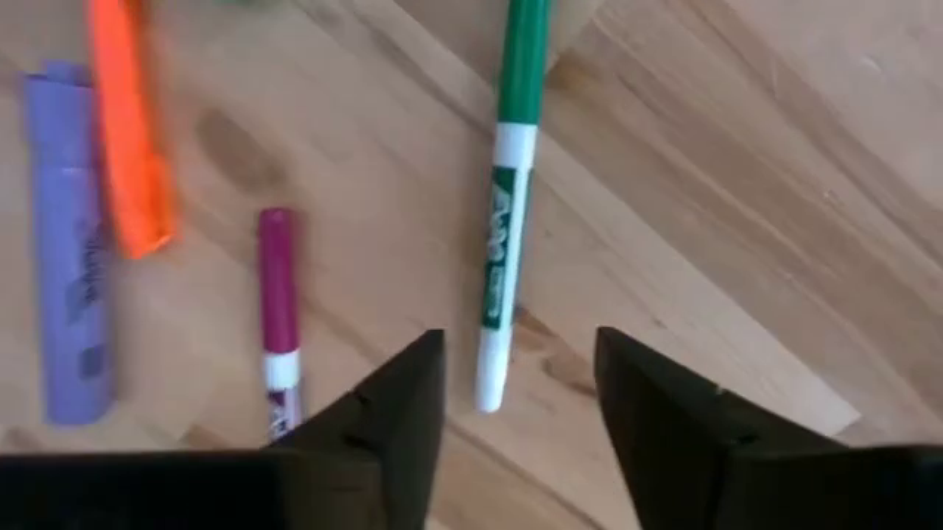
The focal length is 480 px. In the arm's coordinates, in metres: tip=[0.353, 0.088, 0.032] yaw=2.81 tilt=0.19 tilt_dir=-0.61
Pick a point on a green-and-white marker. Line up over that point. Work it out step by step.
Green-and-white marker: at (501, 265)
Where the gripper would land: (538, 284)
Offset right in the image ≈ -0.010 m
Offset up in the image ≈ 0.008 m
Image right, in the arm's axes = (cos(yaw), sin(yaw)) = (cos(2.81), sin(2.81)) = (-0.946, 0.326)
Image up, in the arm's axes = (-sin(yaw), cos(yaw)) = (-0.326, -0.946)
Move = offset right × image right + offset up × image up = -0.010 × (-0.946, 0.326) + 0.008 × (-0.326, -0.946) = (0.007, -0.011) m
Goal = tip + move = (0.353, 0.088) + (0.007, -0.011) = (0.360, 0.077) m
Distance to move = √(0.007² + (-0.011)²) = 0.013 m
Lined up to begin with (within 0.02 m)? 0.013 < 0.02, so yes
